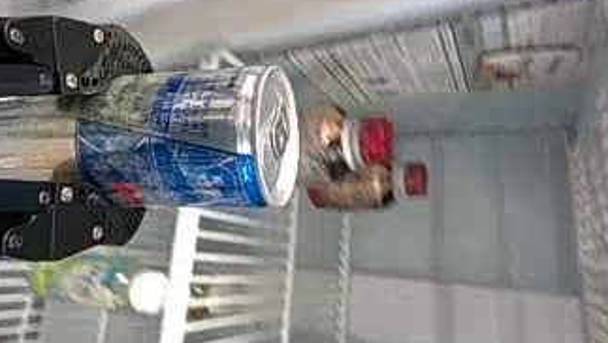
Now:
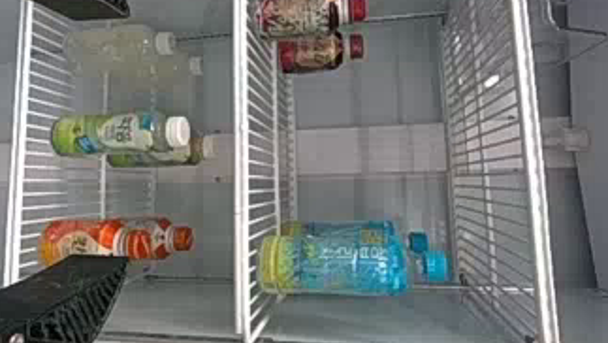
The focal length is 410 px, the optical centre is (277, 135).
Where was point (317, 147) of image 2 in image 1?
[377, 305]
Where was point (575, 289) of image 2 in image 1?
out of view
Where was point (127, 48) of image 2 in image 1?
hidden
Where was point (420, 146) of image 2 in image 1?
[539, 330]
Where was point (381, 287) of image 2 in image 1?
out of view
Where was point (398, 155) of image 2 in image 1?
[502, 338]
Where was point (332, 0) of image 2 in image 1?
[335, 136]
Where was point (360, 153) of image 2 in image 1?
[439, 325]
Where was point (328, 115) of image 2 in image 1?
[397, 259]
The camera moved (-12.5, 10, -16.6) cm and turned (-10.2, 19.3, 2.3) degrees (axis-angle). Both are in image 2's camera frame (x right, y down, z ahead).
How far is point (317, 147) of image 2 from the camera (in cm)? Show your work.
Same point in image 1: (377, 305)
Lens distortion: small
Corrected for the turn = (377, 305) rotated by (10.2, -19.3, -2.3) degrees = (240, 220)
Parallax in x = 240 - 317 = -77 px
Pixels from centre = 240 - 277 = -37 px
Depth = (focal length × move right - pixels from centre × move ahead) / parallax = (410 × (-12.5) - (-37) × (-16.6)) / (-77) = (-5125 - 614.2) / (-77) = -5739.2 / (-77) = 74.5 cm
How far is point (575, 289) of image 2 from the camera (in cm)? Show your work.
Same point in image 1: out of view, so can't triangulate
Depth by eye ≈ 64.3 cm
